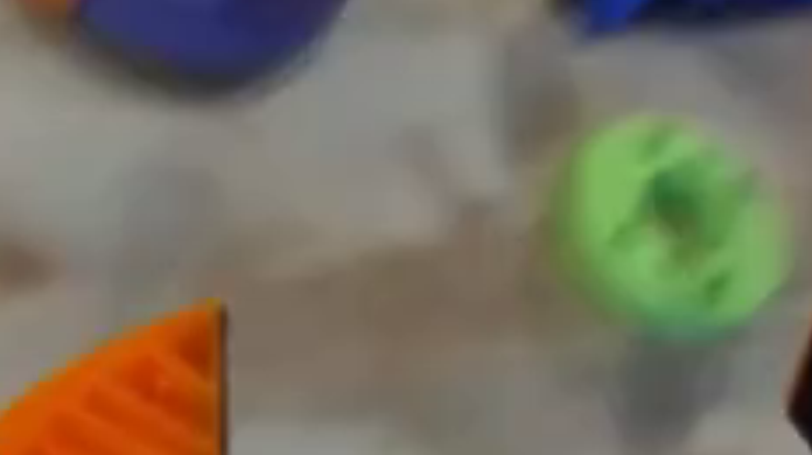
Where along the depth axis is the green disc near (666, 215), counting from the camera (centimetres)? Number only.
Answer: 48.8
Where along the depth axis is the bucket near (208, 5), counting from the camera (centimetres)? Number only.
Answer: 38.9
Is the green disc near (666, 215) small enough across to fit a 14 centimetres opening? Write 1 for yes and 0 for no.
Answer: 1
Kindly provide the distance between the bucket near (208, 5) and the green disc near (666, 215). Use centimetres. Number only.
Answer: 20.9
